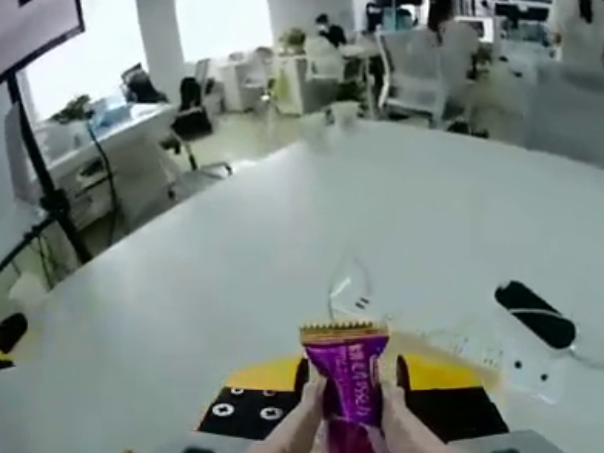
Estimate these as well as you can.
more remote of pixel (529, 156) and pixel (361, 441) ... Pixel (529, 156).
pixel (529, 156)–pixel (236, 304) distance ... 28.4 in.
Distance (pixel (113, 325), pixel (230, 76)) ... 172.3 in.
lens-to-pixel (236, 304) distance ... 16.9 in.
camera range to pixel (486, 255) ... 16.2 in.
